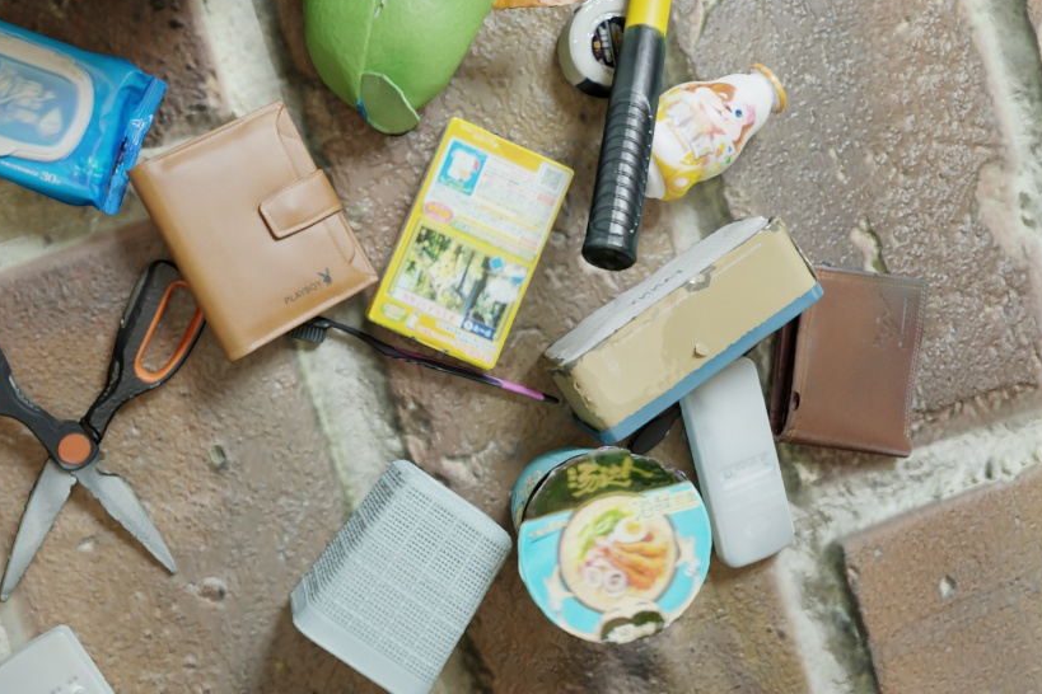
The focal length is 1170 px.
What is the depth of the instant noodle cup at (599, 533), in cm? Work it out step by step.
Edges: (517, 544), (712, 544)
Physical size ≈ 11.8 cm
Size in pixels = 712 - 517 = 195 px
Distance = focal length * physical size / size in pixels = 1170 * 11.8 / 195 = 70.8 cm
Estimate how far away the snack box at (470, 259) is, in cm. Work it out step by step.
Edges: (514, 143), (428, 347)
Physical size ≈ 14.1 cm
Size in pixels = sqrt((514 - 428)^2 + (347 - 143)^2) = 221 px
Distance = focal length * physical size / size in pixels = 1170 * 14.1 / 221 = 74.6 cm
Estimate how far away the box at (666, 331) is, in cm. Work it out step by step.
Edges: (568, 405), (794, 244)
Physical size ≈ 17.5 cm
Size in pixels = sqrt((794 - 568)^2 + (405 - 244)^2) = 277 px
Distance = focal length * physical size / size in pixels = 1170 * 17.5 / 277 = 73.9 cm
